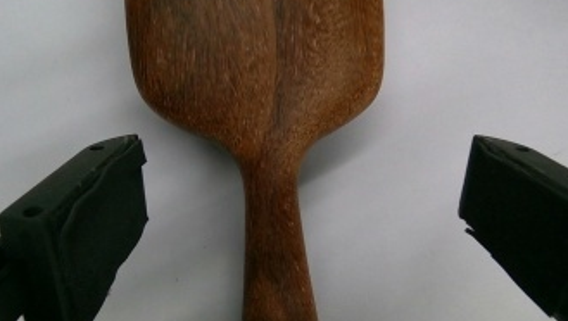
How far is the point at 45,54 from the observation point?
13.3 cm

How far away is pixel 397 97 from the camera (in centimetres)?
15.4

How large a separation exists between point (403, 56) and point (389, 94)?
0.018m

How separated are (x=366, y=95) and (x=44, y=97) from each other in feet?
0.371

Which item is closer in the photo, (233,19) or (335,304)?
(233,19)

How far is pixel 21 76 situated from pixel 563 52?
0.226 meters

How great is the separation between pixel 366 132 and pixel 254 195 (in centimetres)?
6.0

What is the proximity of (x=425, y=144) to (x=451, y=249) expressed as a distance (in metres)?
0.043

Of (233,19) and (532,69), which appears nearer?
(233,19)

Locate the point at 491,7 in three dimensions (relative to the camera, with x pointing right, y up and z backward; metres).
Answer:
(0.093, 0.069, -0.167)

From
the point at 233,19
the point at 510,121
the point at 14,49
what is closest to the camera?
the point at 233,19

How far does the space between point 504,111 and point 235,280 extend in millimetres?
133

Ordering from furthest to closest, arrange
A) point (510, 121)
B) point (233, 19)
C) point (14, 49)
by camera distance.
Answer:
point (510, 121) → point (14, 49) → point (233, 19)

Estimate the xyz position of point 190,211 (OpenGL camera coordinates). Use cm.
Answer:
(-3.4, -1.8, -13.5)

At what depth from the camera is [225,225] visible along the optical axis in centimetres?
13.6

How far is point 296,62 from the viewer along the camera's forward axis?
0.110m

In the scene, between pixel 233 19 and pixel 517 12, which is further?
pixel 517 12

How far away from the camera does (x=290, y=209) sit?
0.376 feet

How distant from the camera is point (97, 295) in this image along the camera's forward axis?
0.074m

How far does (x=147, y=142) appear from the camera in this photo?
0.444 feet

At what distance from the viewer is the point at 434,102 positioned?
15.7cm

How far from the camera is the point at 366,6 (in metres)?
0.117

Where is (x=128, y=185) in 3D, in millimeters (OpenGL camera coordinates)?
(-36, -6, -87)
